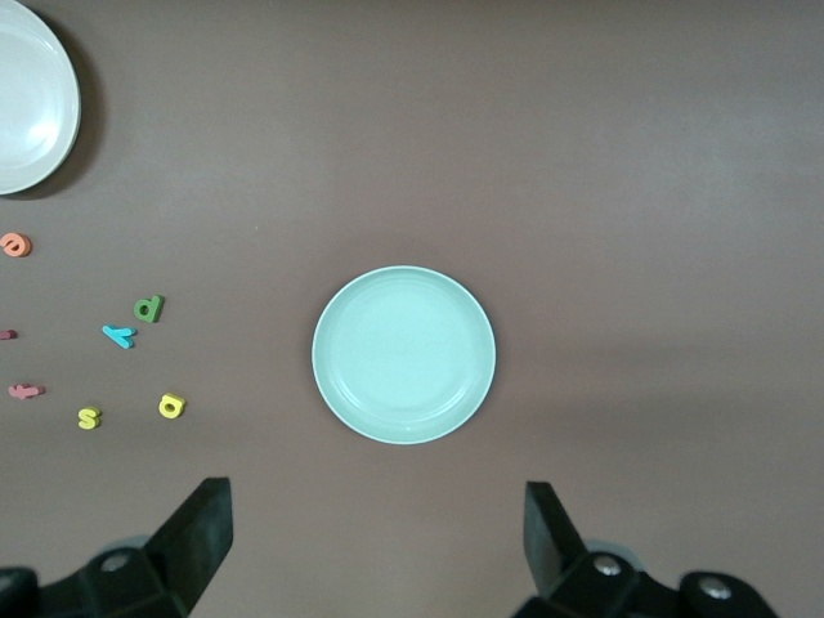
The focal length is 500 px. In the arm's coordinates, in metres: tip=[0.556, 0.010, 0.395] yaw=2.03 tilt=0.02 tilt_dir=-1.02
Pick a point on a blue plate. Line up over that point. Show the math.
Blue plate: at (404, 341)
Going straight down, the gripper lands at: (408, 323)
Error right in the image ≈ -0.004 m
Error up in the image ≈ -0.021 m
Image right, in the arm's axes = (cos(yaw), sin(yaw)) = (cos(2.03), sin(2.03)) = (-0.443, 0.896)
Image up, in the arm's axes = (-sin(yaw), cos(yaw)) = (-0.896, -0.443)
Move = error right * image right + error up * image up = -0.004 * (-0.443, 0.896) + (-0.021) * (-0.896, -0.443) = (0.021, 0.006) m
New position = tip + move = (0.556, 0.010) + (0.021, 0.006) = (0.577, 0.016) m
Length of the move = sqrt(0.021^2 + 0.006^2) = 0.022 m
Lined up before moving (within 0.02 m)? 0.022 >= 0.02, so no
